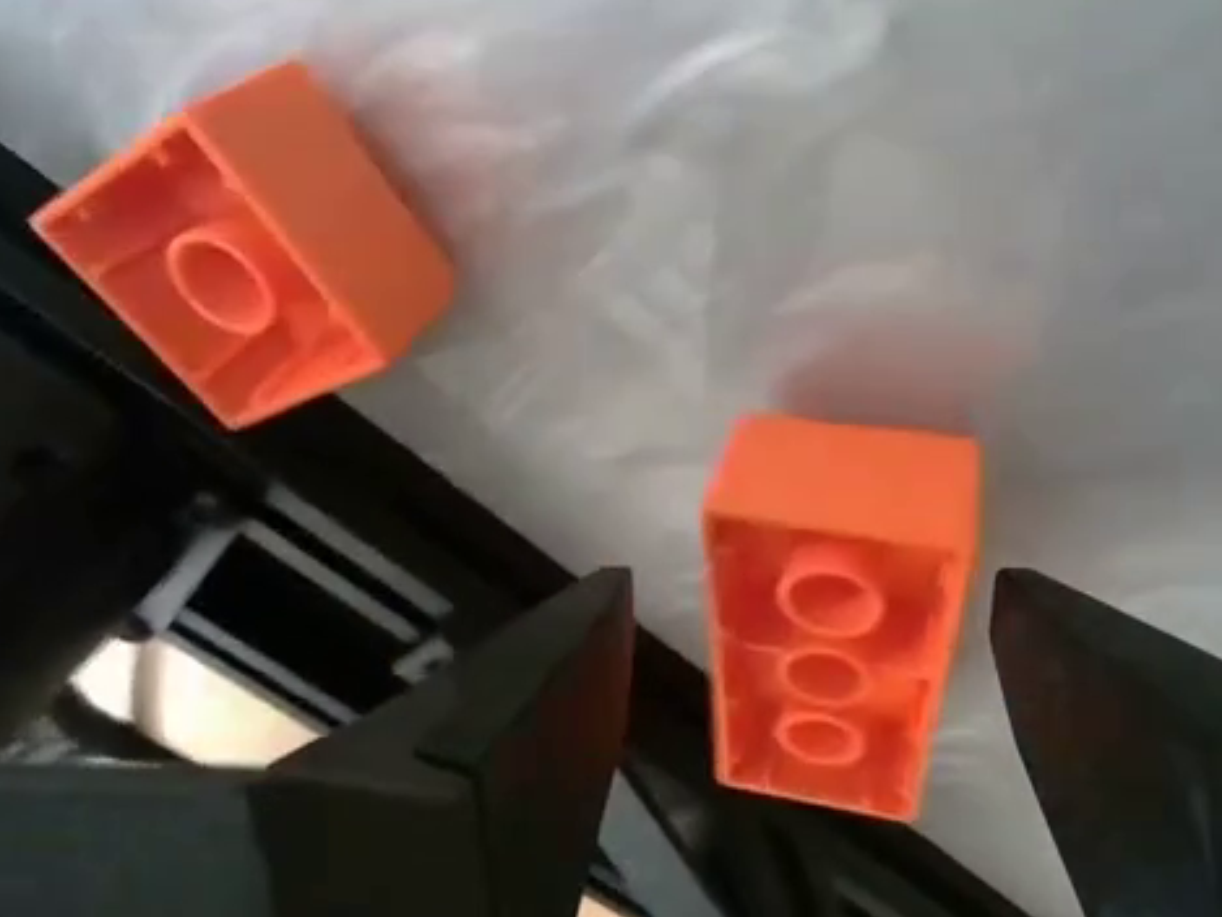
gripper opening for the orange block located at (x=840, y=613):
3.2 cm
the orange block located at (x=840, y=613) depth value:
10.9 cm
